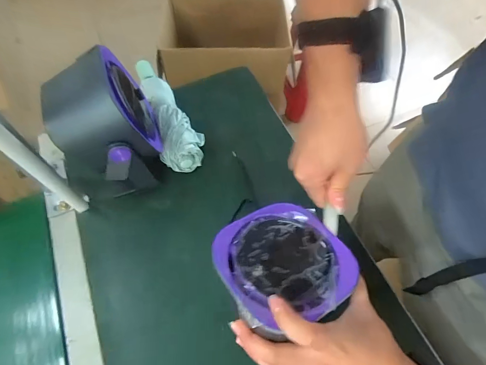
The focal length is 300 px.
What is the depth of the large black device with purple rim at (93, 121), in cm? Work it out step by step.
Opposite edges: (77, 58), (155, 186)
Physical size ≈ 22.5 cm
Apparent size = √((155 − 77)² + (186 − 58)²) = 150 px
Depth = focal length × physical size / apparent size = 300 × 22.5 / 150 = 45.0 cm
